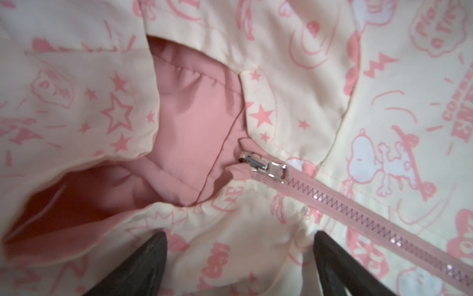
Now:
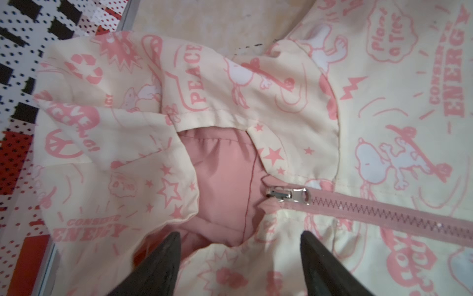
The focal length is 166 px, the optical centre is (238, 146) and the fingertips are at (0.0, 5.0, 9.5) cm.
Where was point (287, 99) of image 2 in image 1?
[306, 42]
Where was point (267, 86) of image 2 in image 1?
[287, 13]
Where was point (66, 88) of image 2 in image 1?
out of view
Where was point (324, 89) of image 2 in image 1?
[350, 52]
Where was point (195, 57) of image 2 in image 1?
out of view
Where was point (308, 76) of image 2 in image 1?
[339, 27]
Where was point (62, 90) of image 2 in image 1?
out of view
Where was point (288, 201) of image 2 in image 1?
[262, 173]
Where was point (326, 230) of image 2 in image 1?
[292, 215]
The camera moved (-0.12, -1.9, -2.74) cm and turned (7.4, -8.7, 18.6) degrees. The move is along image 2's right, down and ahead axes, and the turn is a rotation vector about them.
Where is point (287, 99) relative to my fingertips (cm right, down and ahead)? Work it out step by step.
In image 1: (306, 42)
Lens distortion: small
With the camera's turn undone = (306, 42) rotated by (-7.4, 8.7, -18.6) degrees = (296, 45)
Disparity in y = 45 - 99 = -54 px
Pixels from centre = 45 - 146 = -101 px
Depth = (focal length · move down - pixels from centre · move ahead) / disparity = (166 · (-1.9) - (-101) · (-2.74)) / (-54) = (-315.4 - 276.74) / (-54) = -592.14 / (-54) = 11.0 cm
Right of the camera ≈ 3.2 cm
Down from the camera ≈ -2.9 cm
From the fingertips = (right, down, depth) - fingertips = (3.2, -2.9, 11.0) - (0.0, 5.0, 9.5) = (3.2, -7.9, 1.5) cm
Would closing now pinch that exact spot? no
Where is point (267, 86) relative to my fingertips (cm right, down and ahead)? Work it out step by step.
In image 1: (287, 13)
Lens distortion: small
With the camera's turn undone = (287, 13) rotated by (-7.4, 8.7, -18.6) degrees = (269, 29)
Disparity in y = 29 - 86 = -57 px
Pixels from centre = 29 - 146 = -117 px
Depth = (focal length · move down - pixels from centre · move ahead) / disparity = (166 · (-1.9) - (-117) · (-2.74)) / (-57) = (-315.4 - 320.58) / (-57) = -635.98 / (-57) = 11.2 cm
Right of the camera ≈ 1.9 cm
Down from the camera ≈ -3.8 cm
From the fingertips = (right, down, depth) - fingertips = (1.9, -3.8, 11.2) - (0.0, 5.0, 9.5) = (1.9, -8.8, 1.7) cm
Would closing now pinch that exact spot? no
